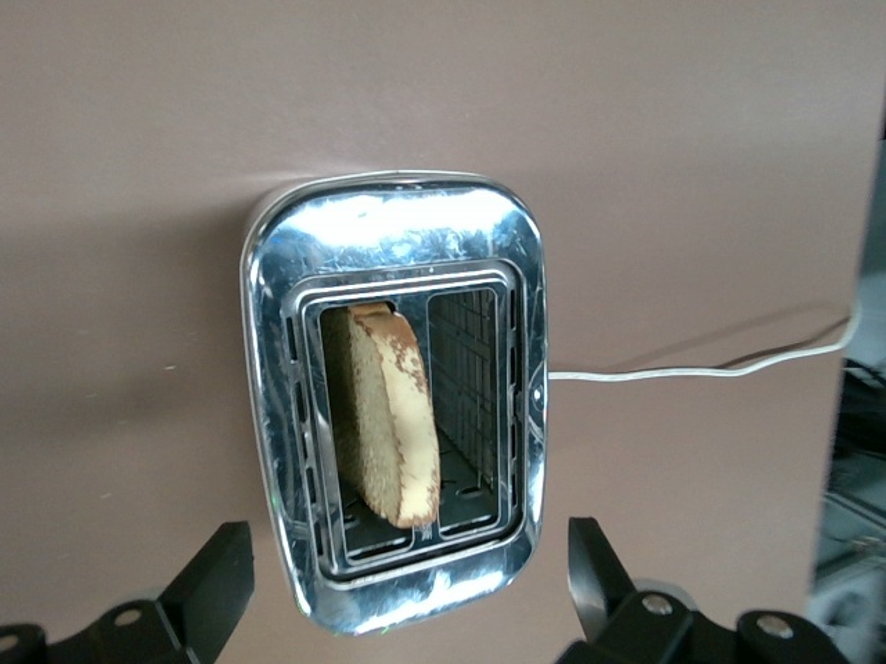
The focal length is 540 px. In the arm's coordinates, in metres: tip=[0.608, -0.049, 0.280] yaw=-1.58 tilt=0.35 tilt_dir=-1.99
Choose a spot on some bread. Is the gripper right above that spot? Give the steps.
Bread: pixel (382, 415)
Spot straight below the gripper: (349, 399)
Gap right in the image ~ 0.009 m
Gap up in the image ~ 0.005 m, after correcting for the viewing angle (in raw pixels, the point is below the landing spot)
Image right, in the arm's axes = (cos(yaw), sin(yaw)) = (cos(-1.58), sin(-1.58)) = (-0.009, -1.000)
Image up, in the arm's axes = (-sin(yaw), cos(yaw)) = (1.000, -0.009)
Move = gap right * image right + gap up * image up = 0.009 * (-0.009, -1.000) + 0.005 * (1.000, -0.009) = (0.005, -0.009) m
New position = tip + move = (0.608, -0.049) + (0.005, -0.009) = (0.613, -0.058) m
Distance to move = sqrt(0.005**2 + (-0.009)**2) = 0.010 m
Lined up (within 0.02 m)? 0.010 < 0.02, so yes
